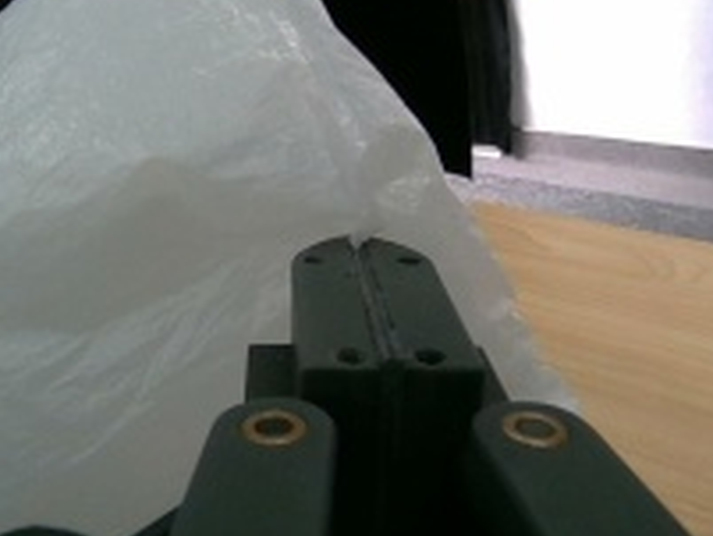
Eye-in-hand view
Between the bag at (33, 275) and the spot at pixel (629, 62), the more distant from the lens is the spot at pixel (629, 62).
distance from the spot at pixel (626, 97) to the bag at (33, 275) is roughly one hundred ninety centimetres
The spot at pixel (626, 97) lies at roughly one hundred eighty-five centimetres from the camera.
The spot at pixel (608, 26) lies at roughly one hundred seventy-eight centimetres from the camera.
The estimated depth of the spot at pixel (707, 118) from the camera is one hundred seventy-eight centimetres.
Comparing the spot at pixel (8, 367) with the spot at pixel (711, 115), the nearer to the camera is the spot at pixel (8, 367).
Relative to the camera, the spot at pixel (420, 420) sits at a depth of eight centimetres.
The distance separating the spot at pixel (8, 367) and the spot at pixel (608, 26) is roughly one hundred eighty-five centimetres.
